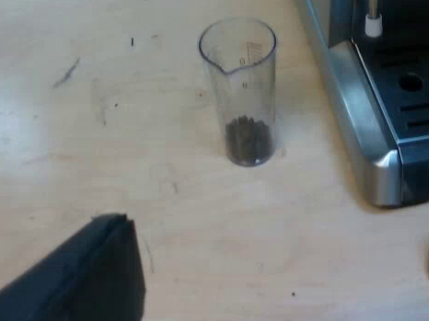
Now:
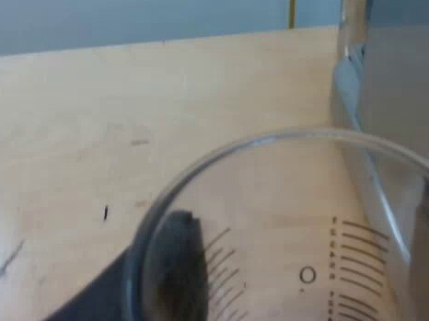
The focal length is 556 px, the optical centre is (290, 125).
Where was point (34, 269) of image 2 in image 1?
[89, 73]
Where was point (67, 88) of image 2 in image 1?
out of view
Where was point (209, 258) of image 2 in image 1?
moved
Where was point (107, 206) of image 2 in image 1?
[132, 38]
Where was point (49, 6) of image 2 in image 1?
out of view
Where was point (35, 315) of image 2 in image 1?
[94, 97]
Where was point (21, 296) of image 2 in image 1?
[83, 88]
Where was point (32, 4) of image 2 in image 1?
out of view
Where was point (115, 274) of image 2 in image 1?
on the gripper
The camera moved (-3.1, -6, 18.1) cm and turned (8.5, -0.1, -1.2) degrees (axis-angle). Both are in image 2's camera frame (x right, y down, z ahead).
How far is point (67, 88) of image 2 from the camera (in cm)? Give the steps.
Match in image 1: out of view, so can't triangulate
Depth by eye ≈ 47.2 cm
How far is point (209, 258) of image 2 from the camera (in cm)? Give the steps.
Match in image 1: it moved, so can't triangulate
Depth by eye ≈ 10.5 cm
